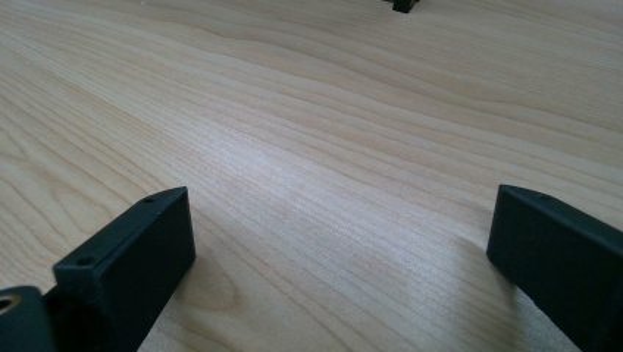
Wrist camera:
Q: Compute the norm of the vector from the surface at 219,132 to the surface at 582,308. Answer in a sentence.
A: The real-world distance between the surface at 219,132 and the surface at 582,308 is approximately 0.124 m.
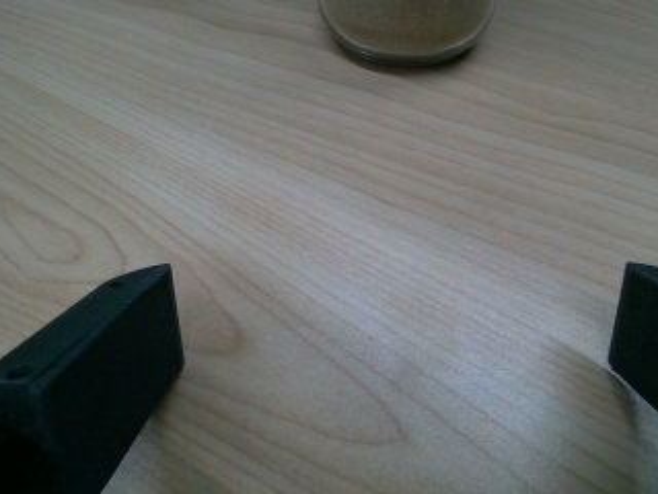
Q: Compute the norm of the vector from the surface at 369,256 to the surface at 280,447. Answer in a sentence.
A: The real-world distance between the surface at 369,256 and the surface at 280,447 is approximately 0.052 m.
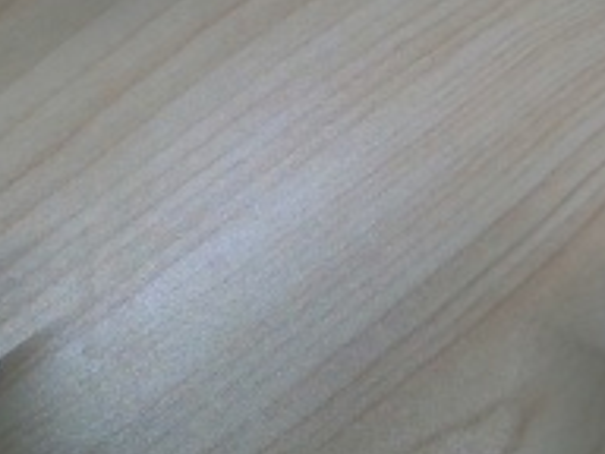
Q: Compute the norm of the vector from the surface at 322,282 to the surface at 540,7. Answer in a sentence.
A: The real-world distance between the surface at 322,282 and the surface at 540,7 is approximately 0.064 m.
